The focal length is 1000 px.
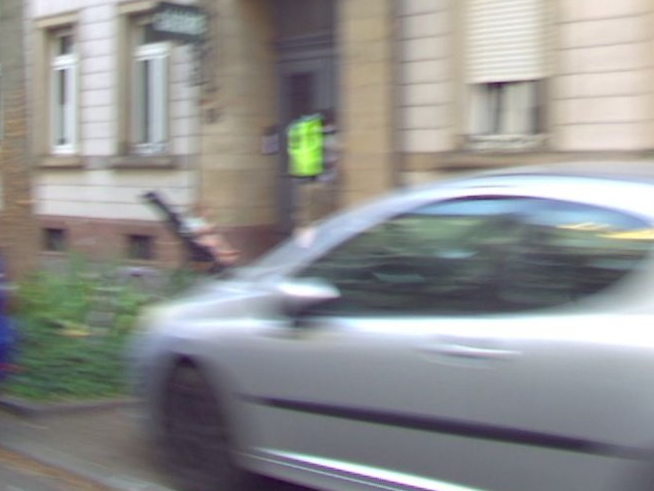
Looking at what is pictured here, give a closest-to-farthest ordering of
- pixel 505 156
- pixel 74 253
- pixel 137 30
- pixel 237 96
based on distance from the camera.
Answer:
1. pixel 74 253
2. pixel 505 156
3. pixel 237 96
4. pixel 137 30

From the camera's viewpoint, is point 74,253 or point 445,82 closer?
point 74,253

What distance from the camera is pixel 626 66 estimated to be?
818cm

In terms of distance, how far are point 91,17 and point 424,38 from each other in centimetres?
567

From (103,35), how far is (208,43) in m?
2.44

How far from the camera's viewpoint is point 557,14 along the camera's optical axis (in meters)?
8.60

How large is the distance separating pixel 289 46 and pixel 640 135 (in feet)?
15.6

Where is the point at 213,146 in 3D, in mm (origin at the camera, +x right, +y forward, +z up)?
(-1313, 11649, 1129)

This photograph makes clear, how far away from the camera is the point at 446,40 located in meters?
9.43

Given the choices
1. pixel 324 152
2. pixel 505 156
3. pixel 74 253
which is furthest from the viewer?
pixel 324 152

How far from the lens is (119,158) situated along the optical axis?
13.1 m

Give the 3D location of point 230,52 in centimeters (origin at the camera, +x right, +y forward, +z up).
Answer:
(-112, 1145, 216)

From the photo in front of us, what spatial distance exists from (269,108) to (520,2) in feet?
12.6

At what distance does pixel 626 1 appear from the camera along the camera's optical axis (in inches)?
321

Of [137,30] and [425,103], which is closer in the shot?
[425,103]

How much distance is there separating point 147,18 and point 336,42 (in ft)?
10.2

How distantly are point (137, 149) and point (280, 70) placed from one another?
2.54 metres

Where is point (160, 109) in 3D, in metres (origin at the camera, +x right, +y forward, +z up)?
(-2.14, 12.96, 1.71)

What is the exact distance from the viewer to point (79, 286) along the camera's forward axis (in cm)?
767

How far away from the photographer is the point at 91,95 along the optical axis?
1338cm

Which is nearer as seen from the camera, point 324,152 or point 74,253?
point 74,253

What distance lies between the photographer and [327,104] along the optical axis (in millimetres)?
11317

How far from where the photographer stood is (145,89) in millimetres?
13536
